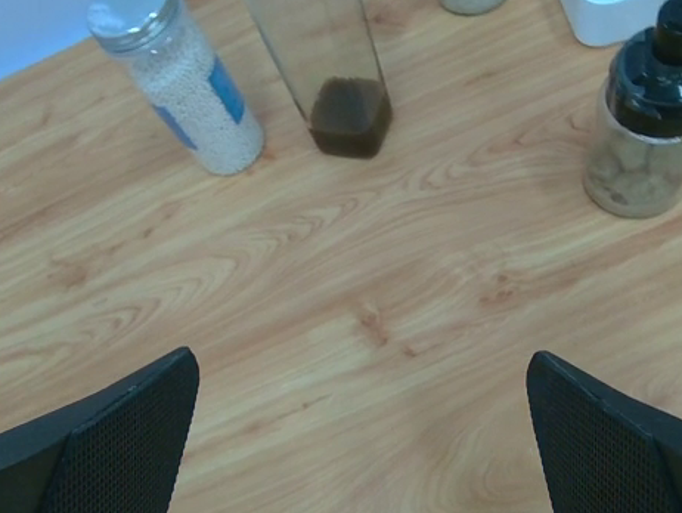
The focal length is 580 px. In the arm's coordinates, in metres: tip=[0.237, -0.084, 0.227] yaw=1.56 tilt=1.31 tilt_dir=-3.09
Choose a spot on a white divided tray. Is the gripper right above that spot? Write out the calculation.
White divided tray: at (616, 0)
Going straight down, the gripper lands at: (457, 475)
Offset right in the picture ≈ 0.136 m
Offset up in the picture ≈ 0.301 m
Picture right, in the arm's axes = (cos(yaw), sin(yaw)) = (cos(1.56), sin(1.56)) = (0.011, 1.000)
Picture up, in the arm's axes = (-sin(yaw), cos(yaw)) = (-1.000, 0.011)
Move = offset right × picture right + offset up × picture up = 0.136 × (0.011, 1.000) + 0.301 × (-1.000, 0.011) = (-0.300, 0.139) m
Goal = tip + move = (0.237, -0.084) + (-0.300, 0.139) = (-0.063, 0.055) m
Distance to move = √((-0.300)² + 0.139²) = 0.331 m
Lined up (within 0.02 m)? 0.331 ≥ 0.02, so no
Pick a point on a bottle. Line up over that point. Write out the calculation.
Bottle: at (666, 89)
Going straight down, the gripper lands at: (457, 475)
Offset right in the picture ≈ 0.126 m
Offset up in the picture ≈ 0.163 m
Picture right, in the arm's axes = (cos(yaw), sin(yaw)) = (cos(1.56), sin(1.56)) = (0.011, 1.000)
Picture up, in the arm's axes = (-sin(yaw), cos(yaw)) = (-1.000, 0.011)
Move = offset right × picture right + offset up × picture up = 0.126 × (0.011, 1.000) + 0.163 × (-1.000, 0.011) = (-0.162, 0.128) m
Goal = tip + move = (0.237, -0.084) + (-0.162, 0.128) = (0.075, 0.044) m
Distance to move = √((-0.162)² + 0.128²) = 0.206 m
Already lined up (within 0.02 m)? 0.206 ≥ 0.02, so no
